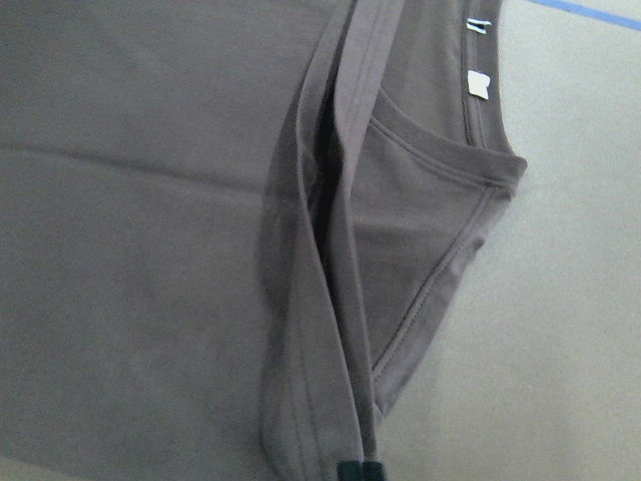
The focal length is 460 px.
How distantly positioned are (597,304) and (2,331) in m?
0.264

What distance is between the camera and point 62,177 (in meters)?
0.219

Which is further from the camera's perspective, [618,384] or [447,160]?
[447,160]

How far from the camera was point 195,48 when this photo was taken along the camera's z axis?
267mm

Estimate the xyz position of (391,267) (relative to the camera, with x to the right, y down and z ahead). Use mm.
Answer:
(33, 13, 218)

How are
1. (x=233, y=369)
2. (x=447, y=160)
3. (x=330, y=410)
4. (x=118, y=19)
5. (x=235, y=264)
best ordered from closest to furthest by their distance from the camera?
(x=330, y=410) → (x=233, y=369) → (x=235, y=264) → (x=447, y=160) → (x=118, y=19)

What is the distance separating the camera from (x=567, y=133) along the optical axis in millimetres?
272

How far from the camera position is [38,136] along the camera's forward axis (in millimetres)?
228

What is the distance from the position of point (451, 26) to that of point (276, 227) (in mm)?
187

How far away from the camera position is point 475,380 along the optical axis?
200mm

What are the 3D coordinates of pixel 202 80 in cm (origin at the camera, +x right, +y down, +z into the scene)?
(-6.6, -8.8, 25.7)

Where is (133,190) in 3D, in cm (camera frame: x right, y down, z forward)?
(-8.9, -2.3, 22.0)

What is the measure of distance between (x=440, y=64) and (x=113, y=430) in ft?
0.844

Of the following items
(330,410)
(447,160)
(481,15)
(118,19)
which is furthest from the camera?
(481,15)

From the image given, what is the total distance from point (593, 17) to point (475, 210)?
0.664 feet

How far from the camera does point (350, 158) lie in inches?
9.54

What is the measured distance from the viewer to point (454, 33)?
0.298 meters

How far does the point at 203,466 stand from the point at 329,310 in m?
0.075

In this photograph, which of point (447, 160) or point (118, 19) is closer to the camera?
point (447, 160)

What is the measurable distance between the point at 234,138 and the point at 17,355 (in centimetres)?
13.7

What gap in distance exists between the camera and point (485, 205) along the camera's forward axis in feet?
0.786

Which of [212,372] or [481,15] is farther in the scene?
[481,15]

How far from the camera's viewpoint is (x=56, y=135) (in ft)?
0.751
